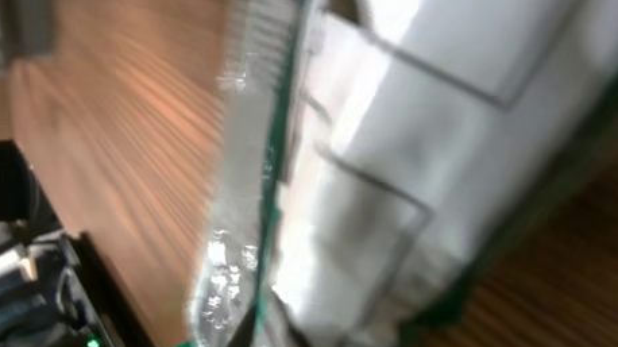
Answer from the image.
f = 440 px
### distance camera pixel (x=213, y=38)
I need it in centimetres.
18.3 cm

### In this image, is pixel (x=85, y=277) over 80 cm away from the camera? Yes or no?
no

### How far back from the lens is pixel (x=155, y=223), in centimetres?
28.4 cm

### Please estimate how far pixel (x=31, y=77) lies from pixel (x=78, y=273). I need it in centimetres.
26.9 cm

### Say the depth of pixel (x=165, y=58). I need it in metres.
0.222 m

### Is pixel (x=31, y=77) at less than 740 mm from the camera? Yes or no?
yes

